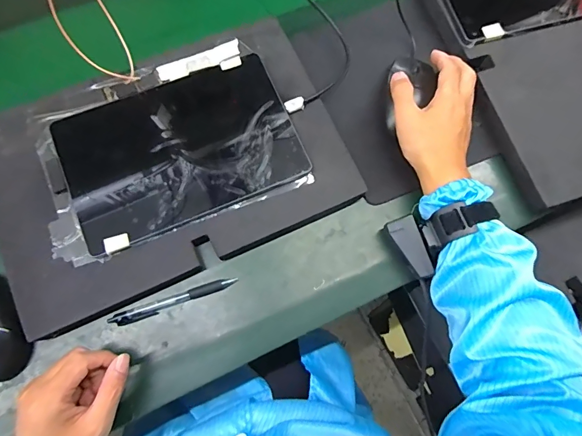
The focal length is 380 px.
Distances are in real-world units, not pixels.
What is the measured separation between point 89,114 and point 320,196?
277 millimetres

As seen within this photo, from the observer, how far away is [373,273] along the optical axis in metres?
0.44

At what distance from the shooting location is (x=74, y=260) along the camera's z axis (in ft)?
1.29

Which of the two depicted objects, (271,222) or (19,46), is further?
(19,46)

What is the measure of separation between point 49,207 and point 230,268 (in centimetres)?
20.5

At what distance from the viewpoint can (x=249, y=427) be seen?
0.43 meters

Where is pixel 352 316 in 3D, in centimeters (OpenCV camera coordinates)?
(18.0, 28.8, 112.0)

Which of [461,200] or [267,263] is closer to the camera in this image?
[461,200]

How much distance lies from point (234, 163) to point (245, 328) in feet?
0.59

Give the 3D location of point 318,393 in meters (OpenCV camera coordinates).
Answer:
(0.037, 0.241, 0.527)

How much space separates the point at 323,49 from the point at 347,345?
0.87 meters

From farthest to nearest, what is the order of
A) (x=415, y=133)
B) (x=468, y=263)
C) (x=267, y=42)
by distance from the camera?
(x=267, y=42) > (x=415, y=133) > (x=468, y=263)

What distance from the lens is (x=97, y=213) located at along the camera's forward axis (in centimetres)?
39.9

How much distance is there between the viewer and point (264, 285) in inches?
16.63

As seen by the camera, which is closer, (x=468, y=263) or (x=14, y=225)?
(x=468, y=263)

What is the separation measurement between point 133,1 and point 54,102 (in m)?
0.19

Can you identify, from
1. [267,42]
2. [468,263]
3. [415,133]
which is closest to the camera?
[468,263]

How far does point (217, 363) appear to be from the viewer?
0.40 m

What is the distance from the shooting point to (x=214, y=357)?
40.5 centimetres

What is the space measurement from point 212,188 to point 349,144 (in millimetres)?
180

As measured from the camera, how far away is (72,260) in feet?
1.29

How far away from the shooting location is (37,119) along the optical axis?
0.43 meters

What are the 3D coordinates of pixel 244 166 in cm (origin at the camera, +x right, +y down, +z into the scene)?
(-5.2, -5.7, 42.3)
